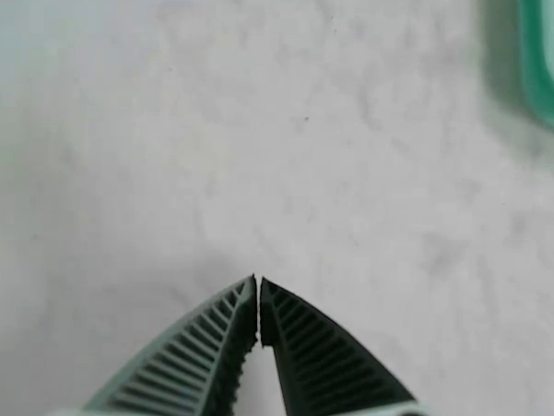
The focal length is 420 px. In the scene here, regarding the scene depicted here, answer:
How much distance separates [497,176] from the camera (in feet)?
0.512

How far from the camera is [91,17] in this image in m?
0.189

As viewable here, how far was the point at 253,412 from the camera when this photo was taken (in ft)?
0.528

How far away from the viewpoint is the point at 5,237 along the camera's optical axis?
180mm

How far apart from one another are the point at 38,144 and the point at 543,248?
0.207 metres

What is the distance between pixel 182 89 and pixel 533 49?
0.136 meters

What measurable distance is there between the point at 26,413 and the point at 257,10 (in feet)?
0.634

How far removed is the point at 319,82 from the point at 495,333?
116 mm

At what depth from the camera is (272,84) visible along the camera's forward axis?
17.3 centimetres

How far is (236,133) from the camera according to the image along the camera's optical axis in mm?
171

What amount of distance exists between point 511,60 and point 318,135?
3.08 inches

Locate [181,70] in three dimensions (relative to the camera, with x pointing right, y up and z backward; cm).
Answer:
(-4.1, 5.9, -17.9)

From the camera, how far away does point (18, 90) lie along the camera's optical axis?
0.617ft

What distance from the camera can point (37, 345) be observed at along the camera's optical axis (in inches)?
6.78

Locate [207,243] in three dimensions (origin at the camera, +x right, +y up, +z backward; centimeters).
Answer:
(-2.8, -1.5, -16.8)

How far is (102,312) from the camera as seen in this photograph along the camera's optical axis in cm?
17.0

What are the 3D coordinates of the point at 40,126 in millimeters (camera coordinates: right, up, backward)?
(-103, 35, -184)
